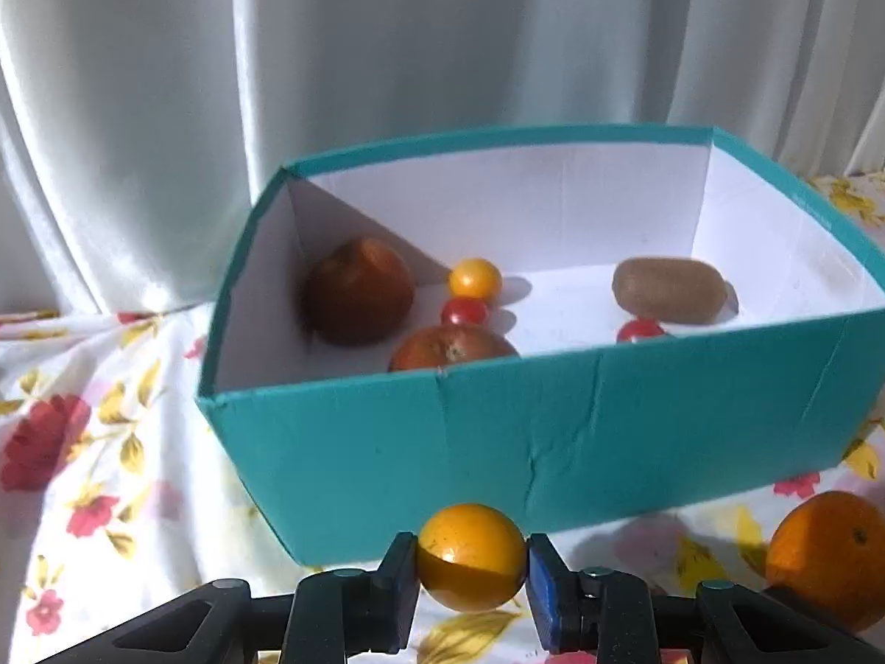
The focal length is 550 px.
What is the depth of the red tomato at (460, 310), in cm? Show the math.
Physical span ≈ 2.8 cm
Edges: (442, 310), (489, 311)
Apparent span = √((489 − 442)² + (311 − 310)²) = 47 px
Depth = focal length × physical span / apparent span = 550 × 2.8 / 47 = 32.8 cm
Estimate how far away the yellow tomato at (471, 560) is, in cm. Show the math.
Physical span ≈ 2.7 cm
Edges: (469, 612), (475, 504)
Apparent span = √((475 − 469)² + (612 − 504)²) = 108 px
Depth = focal length × physical span / apparent span = 550 × 2.7 / 108 = 13.8 cm
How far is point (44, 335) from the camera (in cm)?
34.3
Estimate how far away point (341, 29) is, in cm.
28.2
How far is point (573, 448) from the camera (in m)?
0.195
